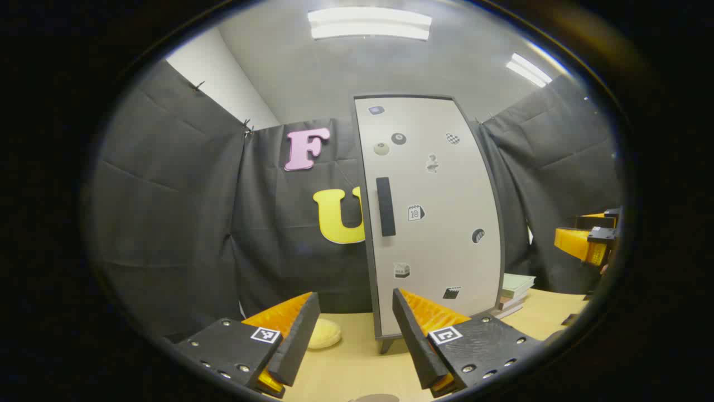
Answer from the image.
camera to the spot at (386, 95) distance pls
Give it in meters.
0.499
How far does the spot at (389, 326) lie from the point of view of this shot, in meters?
0.348
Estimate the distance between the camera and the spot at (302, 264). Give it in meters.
0.770
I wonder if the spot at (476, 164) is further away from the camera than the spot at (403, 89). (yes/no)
No.
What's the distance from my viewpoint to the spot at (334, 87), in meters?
1.760
